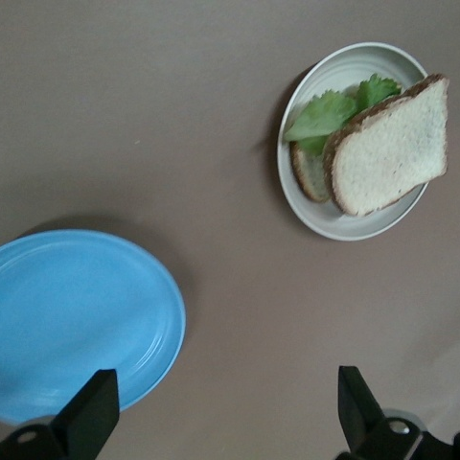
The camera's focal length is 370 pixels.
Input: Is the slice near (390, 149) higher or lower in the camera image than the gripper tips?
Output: higher
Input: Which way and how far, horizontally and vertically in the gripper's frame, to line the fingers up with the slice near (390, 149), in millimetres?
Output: right 139 mm, up 126 mm
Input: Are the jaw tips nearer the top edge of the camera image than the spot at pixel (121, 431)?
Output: yes
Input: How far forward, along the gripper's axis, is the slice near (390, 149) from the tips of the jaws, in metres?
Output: 0.199 m
